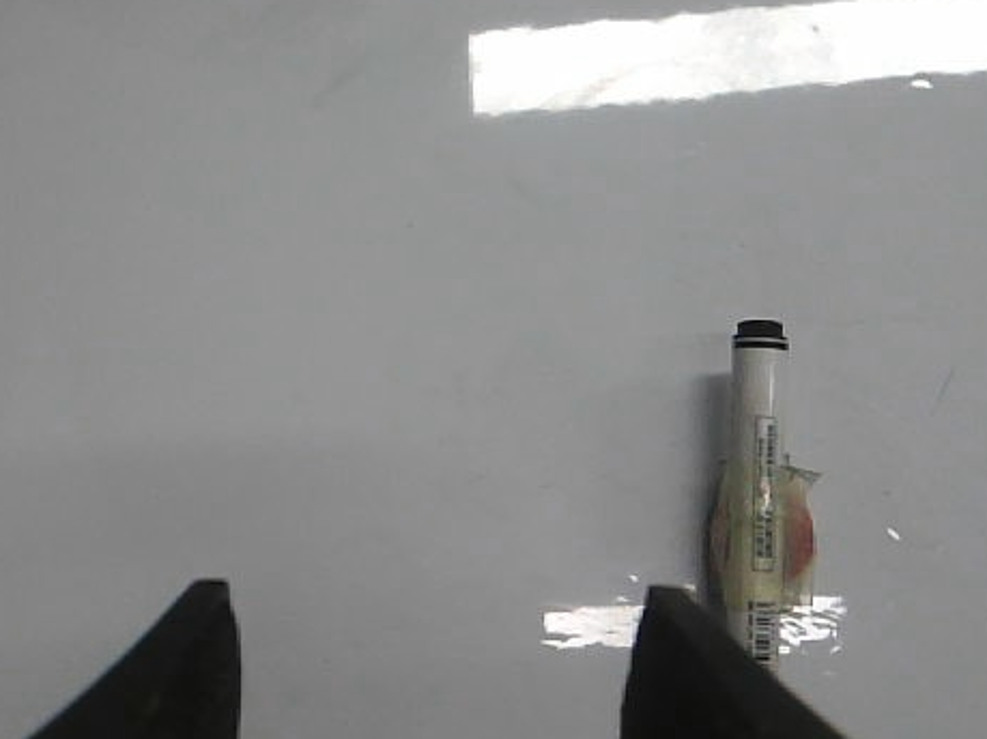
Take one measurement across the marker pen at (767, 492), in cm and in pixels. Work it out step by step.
Real span ~ 2.8 cm
Edges: (711, 491), (806, 494)
Apparent span = sqrt((806 - 711)**2 + (494 - 491)**2) = 95 px
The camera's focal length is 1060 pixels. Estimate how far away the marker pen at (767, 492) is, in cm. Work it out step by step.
Distance from the camera = focal length * real span / apparent span = 1060 * 2.8 / 95 = 31.2 cm
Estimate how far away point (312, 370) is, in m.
0.339
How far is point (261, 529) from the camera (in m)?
0.330
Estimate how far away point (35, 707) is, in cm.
32.1
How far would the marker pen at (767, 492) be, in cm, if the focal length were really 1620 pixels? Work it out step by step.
Distance from the camera = focal length * real span / apparent span = 1620 * 2.8 / 95 = 47.7 cm
